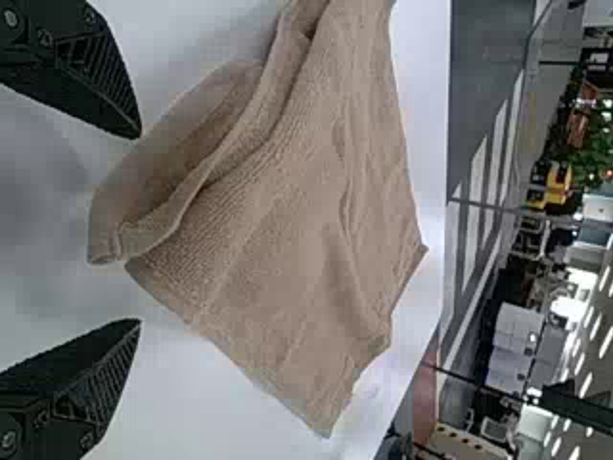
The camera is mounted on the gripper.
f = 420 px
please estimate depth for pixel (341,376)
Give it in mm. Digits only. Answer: 477
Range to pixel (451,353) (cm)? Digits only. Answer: 616.0
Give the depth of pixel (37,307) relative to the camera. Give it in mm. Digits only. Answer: 190
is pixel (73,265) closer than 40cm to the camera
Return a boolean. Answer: true
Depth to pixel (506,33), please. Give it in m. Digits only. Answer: 4.462
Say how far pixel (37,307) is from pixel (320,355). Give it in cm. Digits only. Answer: 29.0
